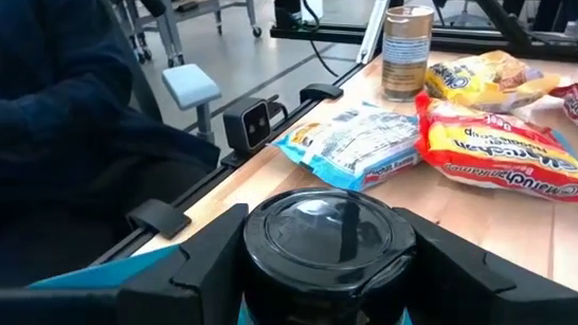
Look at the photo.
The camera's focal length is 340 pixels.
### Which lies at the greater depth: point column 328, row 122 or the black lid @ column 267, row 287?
Of the two, point column 328, row 122 and the black lid @ column 267, row 287, the farther is point column 328, row 122.

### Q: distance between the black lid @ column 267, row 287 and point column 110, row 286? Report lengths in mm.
From the black lid @ column 267, row 287 to point column 110, row 286 it is 146 millimeters.

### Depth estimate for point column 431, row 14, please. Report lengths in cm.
Along the camera's viewing axis, point column 431, row 14 is 41.2 centimeters out.

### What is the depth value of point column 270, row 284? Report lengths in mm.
The z-distance from the camera to point column 270, row 284 is 75 millimeters.

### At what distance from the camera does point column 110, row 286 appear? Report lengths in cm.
From where the picture was taken, point column 110, row 286 is about 18.3 centimeters away.

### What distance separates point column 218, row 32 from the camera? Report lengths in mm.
Along the camera's viewing axis, point column 218, row 32 is 4006 millimeters out.

